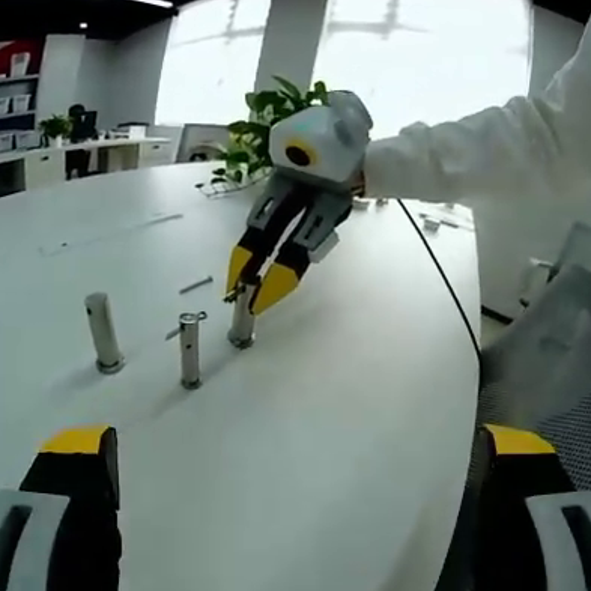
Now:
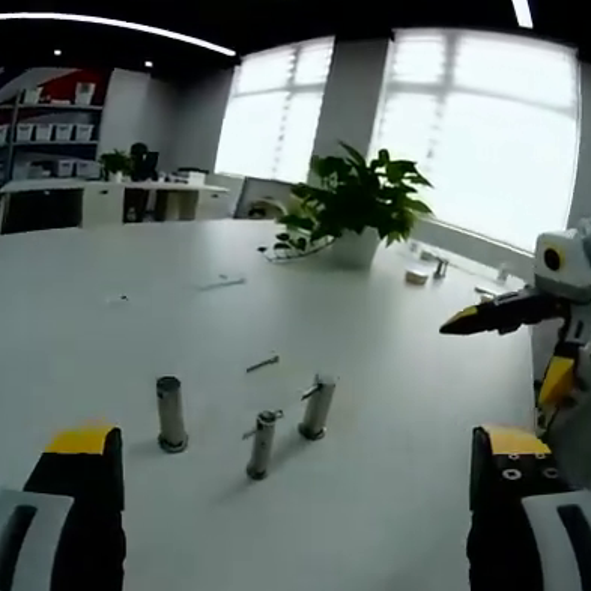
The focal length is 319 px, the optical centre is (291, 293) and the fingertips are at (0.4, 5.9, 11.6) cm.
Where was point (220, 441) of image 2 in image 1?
[155, 358]
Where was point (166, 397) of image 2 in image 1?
[94, 313]
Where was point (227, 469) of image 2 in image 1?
[162, 383]
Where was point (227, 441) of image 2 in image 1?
[162, 358]
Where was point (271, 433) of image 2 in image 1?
[195, 334]
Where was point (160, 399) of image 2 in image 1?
[89, 317]
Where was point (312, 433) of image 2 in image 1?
[240, 341]
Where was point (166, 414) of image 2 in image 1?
[97, 333]
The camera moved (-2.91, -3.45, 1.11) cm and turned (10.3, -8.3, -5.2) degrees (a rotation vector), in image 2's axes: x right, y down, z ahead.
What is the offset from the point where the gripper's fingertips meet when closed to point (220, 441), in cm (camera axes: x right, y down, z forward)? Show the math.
In image 1: (155, 358)
Lens distortion: too large to triangulate
Estimated depth ≈ 25.1 cm
Right of the camera ≈ -6.2 cm
Down from the camera ≈ 12.9 cm
From the fingertips = (right, down, depth) − fingertips = (-6.2, 12.9, 25.1) − (0.4, 5.9, 11.6) = (-6.6, 7.0, 13.5) cm
Would closing now pinch that exact spot? no
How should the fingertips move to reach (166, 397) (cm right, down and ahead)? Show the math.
In image 1: (94, 313)
Lens distortion: too large to triangulate
Estimated depth ≈ 20.8 cm
Right of the camera ≈ -9.0 cm
Down from the camera ≈ 7.5 cm
From the fingertips = (right, down, depth) − fingertips = (-9.0, 7.5, 20.8) − (0.4, 5.9, 11.6) = (-9.4, 1.6, 9.2) cm
Would closing now pinch that exact spot? no
